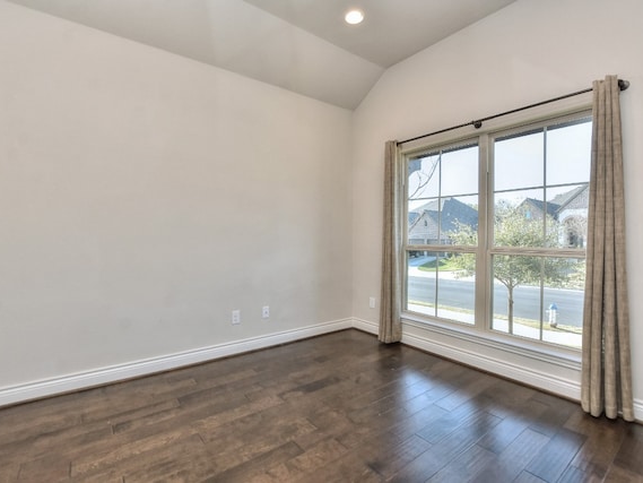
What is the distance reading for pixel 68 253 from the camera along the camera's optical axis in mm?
2322

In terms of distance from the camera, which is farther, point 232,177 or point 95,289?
point 232,177

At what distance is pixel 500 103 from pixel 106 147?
310 cm

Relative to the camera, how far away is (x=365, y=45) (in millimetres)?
3136

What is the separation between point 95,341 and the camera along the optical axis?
7.96ft

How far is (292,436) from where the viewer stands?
6.07 ft

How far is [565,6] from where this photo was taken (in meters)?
2.33

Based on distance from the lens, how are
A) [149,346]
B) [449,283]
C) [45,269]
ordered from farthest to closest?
[449,283] > [149,346] > [45,269]

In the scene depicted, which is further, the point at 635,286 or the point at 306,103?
the point at 306,103

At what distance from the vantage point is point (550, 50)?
94.1 inches

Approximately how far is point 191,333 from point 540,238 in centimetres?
294

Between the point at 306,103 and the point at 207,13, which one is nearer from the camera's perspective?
the point at 207,13

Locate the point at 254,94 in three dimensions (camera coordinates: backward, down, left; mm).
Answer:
(-3188, -1433, 653)

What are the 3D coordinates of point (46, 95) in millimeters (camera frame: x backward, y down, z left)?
(-2237, -1011, 1907)

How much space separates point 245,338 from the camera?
3165 millimetres

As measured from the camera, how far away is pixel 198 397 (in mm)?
2282

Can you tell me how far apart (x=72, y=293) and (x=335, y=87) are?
3.08 m

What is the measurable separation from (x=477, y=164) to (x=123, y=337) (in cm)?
327

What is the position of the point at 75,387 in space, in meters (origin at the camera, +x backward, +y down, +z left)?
(-2.34, 1.06, 1.78)

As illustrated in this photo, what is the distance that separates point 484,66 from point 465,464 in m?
2.88

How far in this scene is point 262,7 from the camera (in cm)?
259

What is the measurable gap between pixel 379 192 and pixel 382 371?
6.22ft

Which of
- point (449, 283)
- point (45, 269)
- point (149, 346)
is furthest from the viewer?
point (449, 283)
